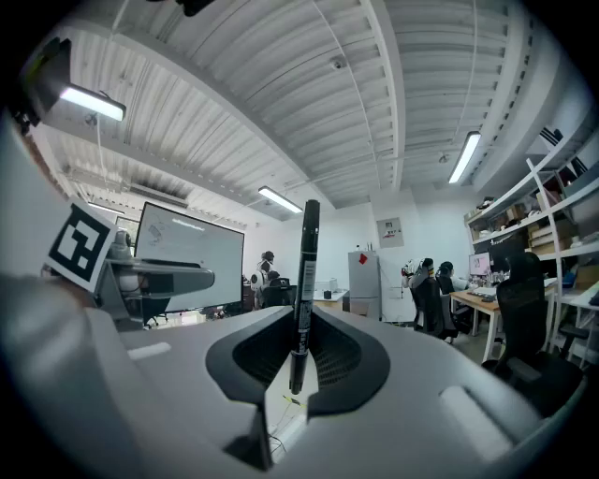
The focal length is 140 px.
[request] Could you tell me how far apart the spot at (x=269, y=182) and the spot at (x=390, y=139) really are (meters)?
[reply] 2.14
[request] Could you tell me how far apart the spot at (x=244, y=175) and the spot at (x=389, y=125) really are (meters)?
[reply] 2.33
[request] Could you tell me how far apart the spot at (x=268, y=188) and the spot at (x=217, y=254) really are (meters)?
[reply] 1.24
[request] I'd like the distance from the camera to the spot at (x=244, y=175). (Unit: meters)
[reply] 2.29
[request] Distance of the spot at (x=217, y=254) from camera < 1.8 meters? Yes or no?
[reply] yes
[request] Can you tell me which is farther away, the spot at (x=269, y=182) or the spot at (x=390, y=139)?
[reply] spot at (x=269, y=182)
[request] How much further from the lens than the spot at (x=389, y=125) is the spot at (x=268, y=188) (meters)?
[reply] 0.79
